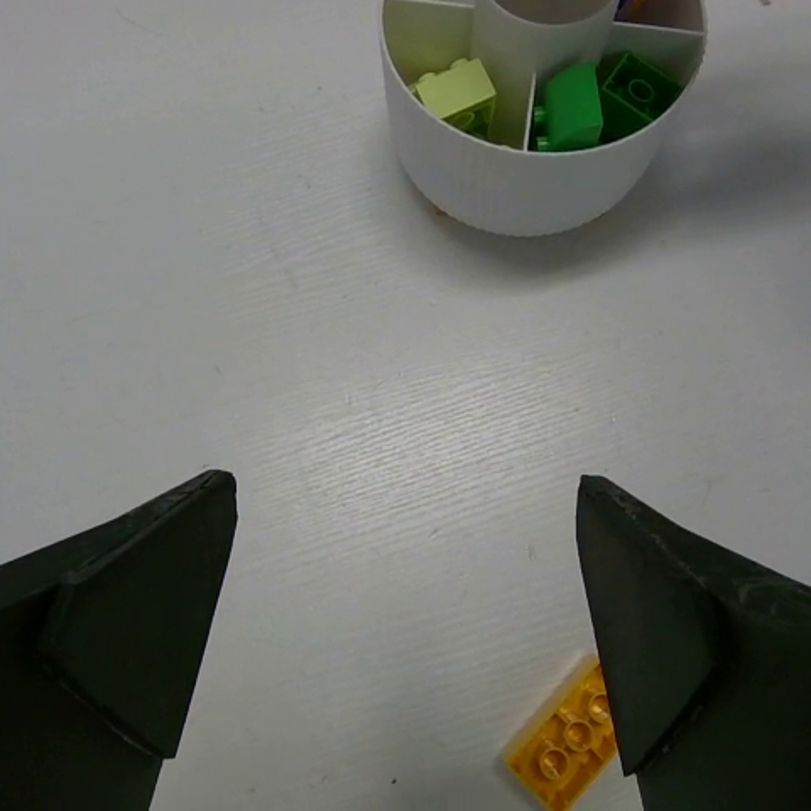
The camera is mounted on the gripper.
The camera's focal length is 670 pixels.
Straight-line range from the fingertips to the orange-yellow lego: 8.1 in.
